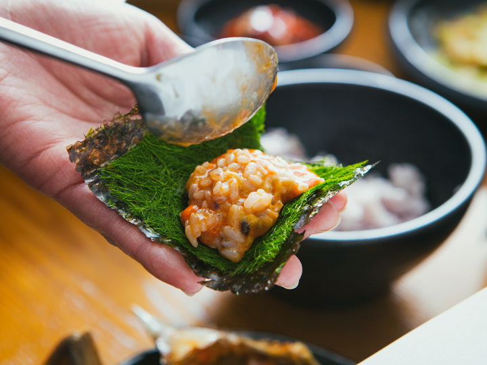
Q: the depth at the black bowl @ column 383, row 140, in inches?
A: It's roughly 15.7 inches from the lens.
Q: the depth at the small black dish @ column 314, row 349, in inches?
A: It's roughly 11.8 inches from the lens.
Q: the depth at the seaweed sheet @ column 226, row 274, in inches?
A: It's roughly 10.3 inches from the lens.
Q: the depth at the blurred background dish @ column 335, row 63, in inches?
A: It's roughly 19.0 inches from the lens.
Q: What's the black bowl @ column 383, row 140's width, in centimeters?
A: Probably around 11.8 centimeters.
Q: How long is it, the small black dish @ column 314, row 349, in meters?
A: Estimated 0.098 meters.
